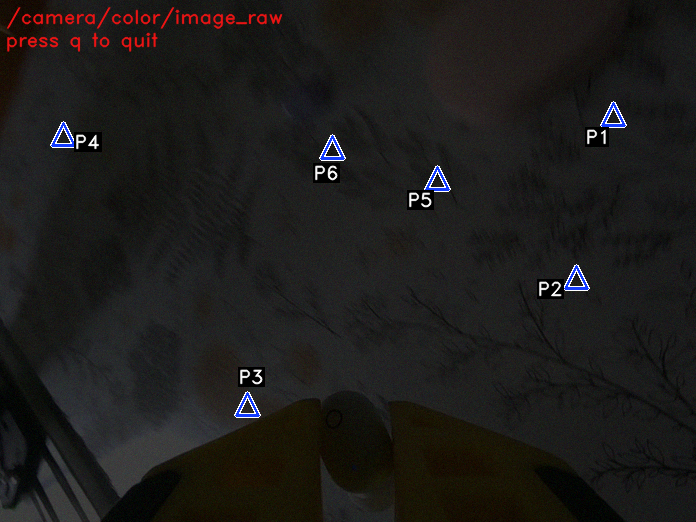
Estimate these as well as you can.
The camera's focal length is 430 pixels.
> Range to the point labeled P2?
About 131 mm.
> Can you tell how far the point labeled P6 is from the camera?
About 188 mm.
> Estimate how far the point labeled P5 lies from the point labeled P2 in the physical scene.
About 59 mm.
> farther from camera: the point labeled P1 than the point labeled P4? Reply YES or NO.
NO.
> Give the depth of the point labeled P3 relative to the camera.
About 208 mm.
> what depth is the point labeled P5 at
About 159 mm.
